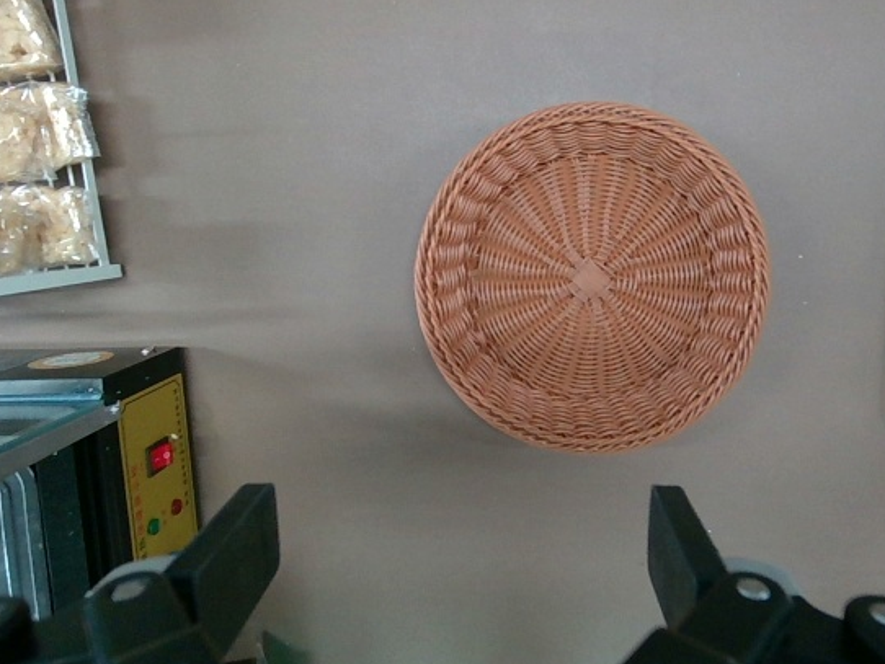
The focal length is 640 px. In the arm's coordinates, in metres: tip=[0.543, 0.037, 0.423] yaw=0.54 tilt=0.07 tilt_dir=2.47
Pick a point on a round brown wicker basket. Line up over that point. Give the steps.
Round brown wicker basket: pixel (593, 255)
Spot straight below the gripper: (511, 305)
Gap right in the image ≈ 0.074 m
Gap up in the image ≈ 0.044 m
Image right, in the arm's axes = (cos(yaw), sin(yaw)) = (cos(0.54), sin(0.54)) = (0.858, 0.514)
Image up, in the arm's axes = (-sin(yaw), cos(yaw)) = (-0.514, 0.858)
Move = gap right · image right + gap up · image up = 0.074 · (0.858, 0.514) + 0.044 · (-0.514, 0.858) = (0.041, 0.076) m
Goal = tip + move = (0.543, 0.037) + (0.041, 0.076) = (0.584, 0.113) m
Distance to move = √(0.041² + 0.076²) = 0.086 m
Lined up before moving (within 0.02 m)? 0.086 ≥ 0.02, so no
